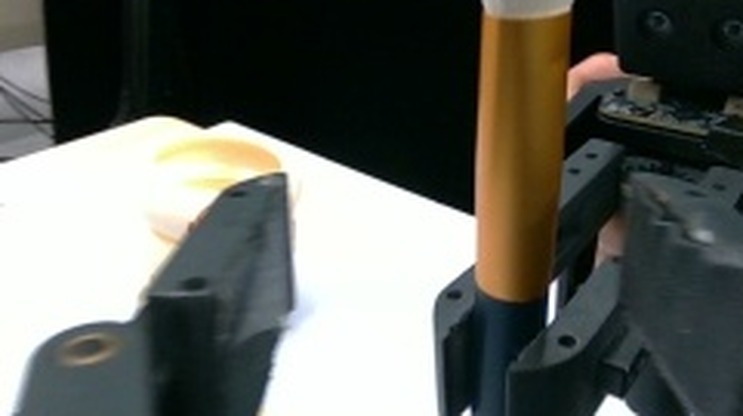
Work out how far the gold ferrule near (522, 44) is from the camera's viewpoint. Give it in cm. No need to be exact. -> Approximately 10 centimetres.
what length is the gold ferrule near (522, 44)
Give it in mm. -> It comes to about 47 millimetres.
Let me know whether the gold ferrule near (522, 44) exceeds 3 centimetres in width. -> No.
